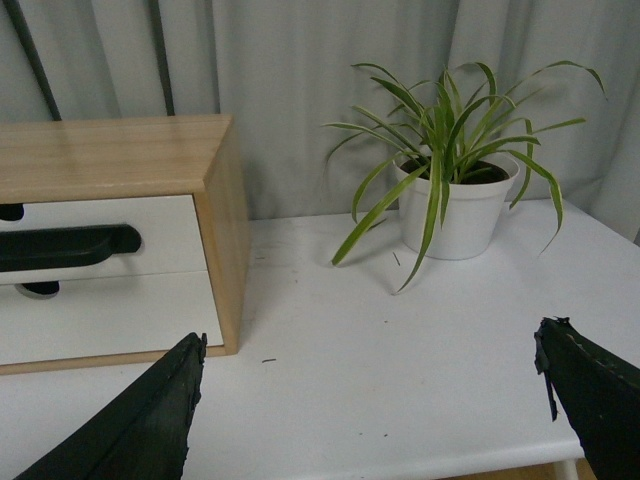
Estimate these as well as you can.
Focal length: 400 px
How much distance separates the camera from the drawer near 123,314? Give it in centimeters.
about 40.0 centimetres

remaining end effector advance to the handle near 76,245? Give it in centimeters.
about 20.9 centimetres

Tell me which way, left or right, the TCP should go for the drawer near 123,314.
left

The handle near 76,245, relative to the gripper: left side or right side?
left

